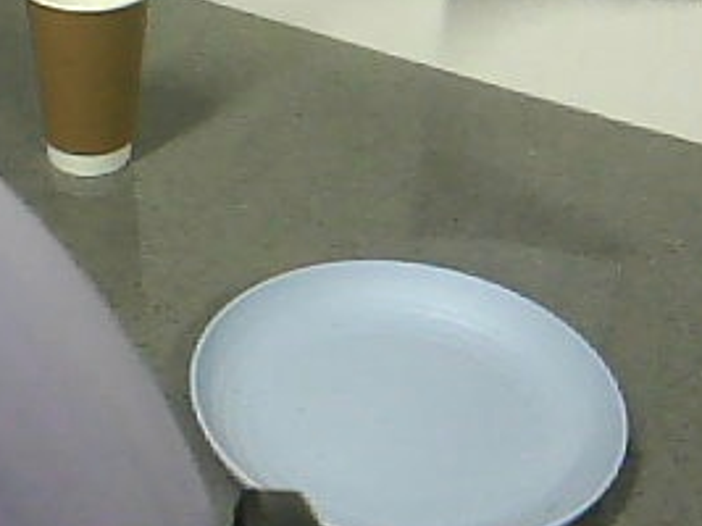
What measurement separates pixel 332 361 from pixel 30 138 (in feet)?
1.039

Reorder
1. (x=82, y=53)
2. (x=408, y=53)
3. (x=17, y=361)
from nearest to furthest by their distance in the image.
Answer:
(x=17, y=361) → (x=82, y=53) → (x=408, y=53)

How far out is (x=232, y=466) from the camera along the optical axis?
0.611 m

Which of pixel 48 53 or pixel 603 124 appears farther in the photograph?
pixel 603 124

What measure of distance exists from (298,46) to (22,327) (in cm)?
99.9

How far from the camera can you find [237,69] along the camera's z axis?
1.020m

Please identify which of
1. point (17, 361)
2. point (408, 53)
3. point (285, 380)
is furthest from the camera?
point (408, 53)

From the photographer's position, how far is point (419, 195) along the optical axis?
887 mm

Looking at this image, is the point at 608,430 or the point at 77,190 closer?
the point at 608,430

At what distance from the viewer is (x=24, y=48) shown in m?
1.016

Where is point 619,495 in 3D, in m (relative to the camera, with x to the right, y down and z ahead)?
(0.130, 0.114, 0.667)

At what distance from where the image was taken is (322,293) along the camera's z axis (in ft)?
2.441

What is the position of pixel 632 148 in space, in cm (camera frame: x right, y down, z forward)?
(19.9, -8.2, 97.1)

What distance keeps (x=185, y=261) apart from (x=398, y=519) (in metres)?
0.243

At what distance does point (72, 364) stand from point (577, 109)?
955 mm

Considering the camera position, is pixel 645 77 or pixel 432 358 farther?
pixel 645 77

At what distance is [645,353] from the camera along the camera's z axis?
30.16 inches

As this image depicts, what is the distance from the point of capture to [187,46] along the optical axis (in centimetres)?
104.8

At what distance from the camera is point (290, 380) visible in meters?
0.698

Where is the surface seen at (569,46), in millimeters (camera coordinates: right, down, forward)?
(159, -161, 997)

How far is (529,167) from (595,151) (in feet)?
0.188

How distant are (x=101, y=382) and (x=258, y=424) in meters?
0.581

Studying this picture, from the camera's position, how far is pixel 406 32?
105.5cm
